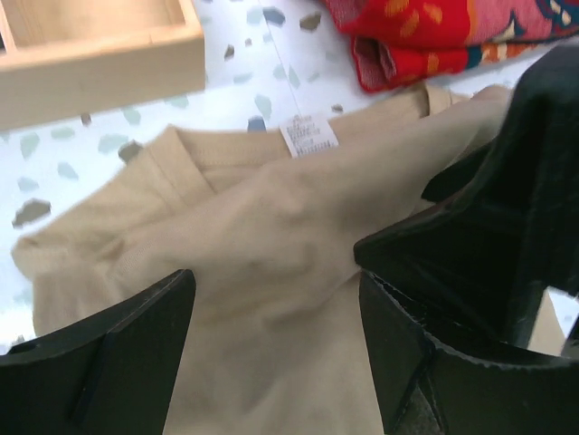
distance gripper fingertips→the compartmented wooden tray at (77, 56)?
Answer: Approx. 0.129 m
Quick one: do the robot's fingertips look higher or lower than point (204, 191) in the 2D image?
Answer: Lower
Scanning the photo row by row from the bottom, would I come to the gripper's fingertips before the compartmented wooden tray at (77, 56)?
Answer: Yes
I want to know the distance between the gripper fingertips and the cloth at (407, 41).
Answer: Approx. 0.155 m
